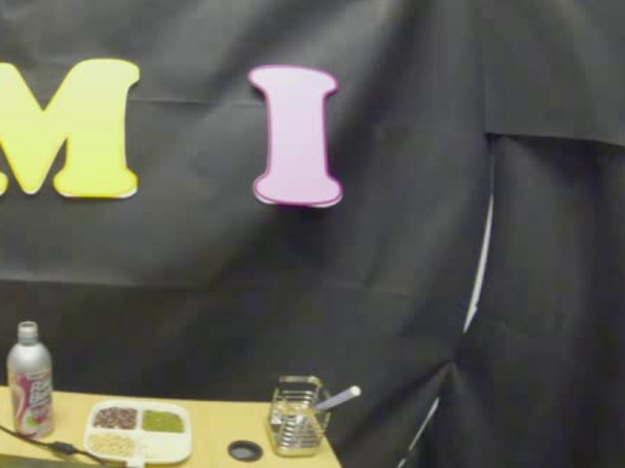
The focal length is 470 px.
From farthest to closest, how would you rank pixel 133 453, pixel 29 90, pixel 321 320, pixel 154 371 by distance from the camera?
1. pixel 321 320
2. pixel 154 371
3. pixel 29 90
4. pixel 133 453

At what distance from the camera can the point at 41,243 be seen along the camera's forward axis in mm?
694

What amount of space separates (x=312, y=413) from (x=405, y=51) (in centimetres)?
80.2

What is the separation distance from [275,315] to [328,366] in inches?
6.79

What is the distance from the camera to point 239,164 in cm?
80.7

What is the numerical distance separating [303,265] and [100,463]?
52.2 cm

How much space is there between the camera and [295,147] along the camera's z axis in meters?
0.83

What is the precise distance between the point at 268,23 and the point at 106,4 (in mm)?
303

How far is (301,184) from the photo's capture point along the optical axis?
33.16 inches

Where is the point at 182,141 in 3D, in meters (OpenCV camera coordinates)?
(-0.213, -0.185, 0.773)

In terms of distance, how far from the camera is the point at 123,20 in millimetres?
727

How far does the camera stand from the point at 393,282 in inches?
36.30

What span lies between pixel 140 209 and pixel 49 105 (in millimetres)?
271

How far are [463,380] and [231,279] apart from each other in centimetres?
56.6

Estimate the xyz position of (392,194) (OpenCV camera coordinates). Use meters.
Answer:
(0.164, -0.090, 0.904)

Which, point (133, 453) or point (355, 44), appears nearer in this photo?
point (133, 453)

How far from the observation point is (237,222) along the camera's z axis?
811 mm

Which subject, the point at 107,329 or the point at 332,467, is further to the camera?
the point at 107,329

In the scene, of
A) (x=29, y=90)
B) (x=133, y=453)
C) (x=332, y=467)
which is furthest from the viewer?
(x=29, y=90)

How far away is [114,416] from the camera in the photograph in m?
0.61

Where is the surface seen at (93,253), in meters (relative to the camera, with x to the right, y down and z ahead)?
(-0.374, 0.035, 0.729)

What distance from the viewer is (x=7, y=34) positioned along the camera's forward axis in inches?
25.55
